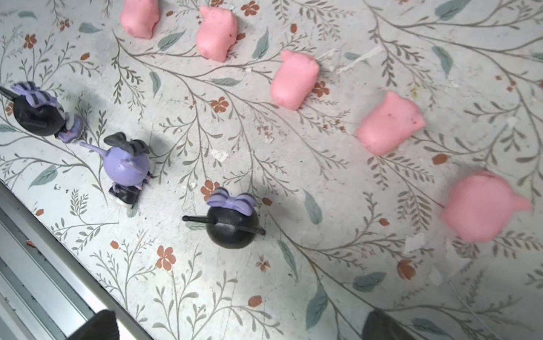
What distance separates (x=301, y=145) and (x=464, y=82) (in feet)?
0.430

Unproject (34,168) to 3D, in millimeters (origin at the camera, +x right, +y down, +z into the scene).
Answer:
(-238, -1, 227)

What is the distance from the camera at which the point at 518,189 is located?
0.197 m

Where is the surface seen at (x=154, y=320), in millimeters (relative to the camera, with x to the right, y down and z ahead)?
(-93, 112, 188)

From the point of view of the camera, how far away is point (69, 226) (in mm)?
211

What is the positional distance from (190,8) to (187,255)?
227mm

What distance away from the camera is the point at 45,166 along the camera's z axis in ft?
0.743

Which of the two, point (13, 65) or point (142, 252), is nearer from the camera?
point (142, 252)

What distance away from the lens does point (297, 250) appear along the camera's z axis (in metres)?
0.195

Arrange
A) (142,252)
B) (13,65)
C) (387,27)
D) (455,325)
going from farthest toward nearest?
(13,65) → (387,27) → (142,252) → (455,325)

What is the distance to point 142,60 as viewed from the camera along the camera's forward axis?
24.6cm

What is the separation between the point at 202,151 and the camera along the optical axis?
21.9cm

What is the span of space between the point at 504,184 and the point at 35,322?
0.365 metres

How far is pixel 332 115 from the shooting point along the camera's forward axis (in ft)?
0.717

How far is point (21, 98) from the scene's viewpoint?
0.181m

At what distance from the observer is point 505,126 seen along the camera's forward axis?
0.207m

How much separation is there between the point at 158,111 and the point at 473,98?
25.9 cm

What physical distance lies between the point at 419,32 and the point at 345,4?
0.065 metres

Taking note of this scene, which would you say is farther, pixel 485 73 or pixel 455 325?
pixel 485 73

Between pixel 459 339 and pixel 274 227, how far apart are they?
135mm

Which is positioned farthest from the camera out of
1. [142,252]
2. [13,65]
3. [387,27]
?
[13,65]

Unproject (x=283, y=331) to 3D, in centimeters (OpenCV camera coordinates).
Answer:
(0.8, 10.9, 18.2)
